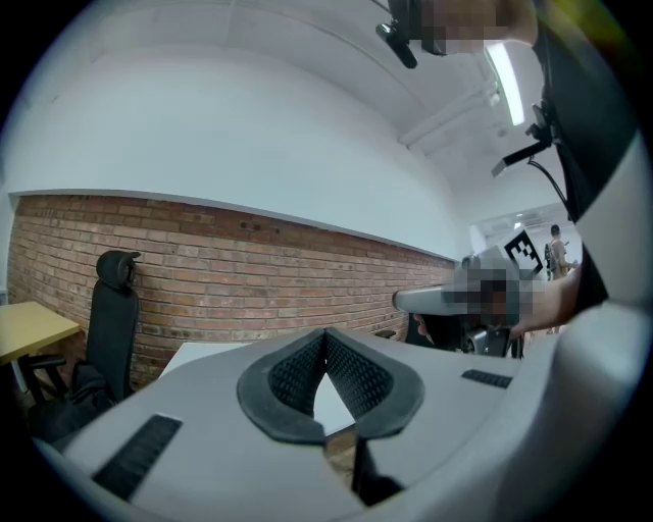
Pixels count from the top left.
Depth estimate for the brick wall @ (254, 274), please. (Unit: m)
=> ~0.755 m
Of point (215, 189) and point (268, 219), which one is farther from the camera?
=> Point (268, 219)
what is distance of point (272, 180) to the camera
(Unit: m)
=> ~0.714 m
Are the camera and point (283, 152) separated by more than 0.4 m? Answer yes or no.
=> Yes
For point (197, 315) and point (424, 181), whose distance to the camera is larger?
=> Point (424, 181)
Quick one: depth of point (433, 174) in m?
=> ~2.103 m
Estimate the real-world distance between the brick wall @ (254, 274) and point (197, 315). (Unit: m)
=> ~0.350 m
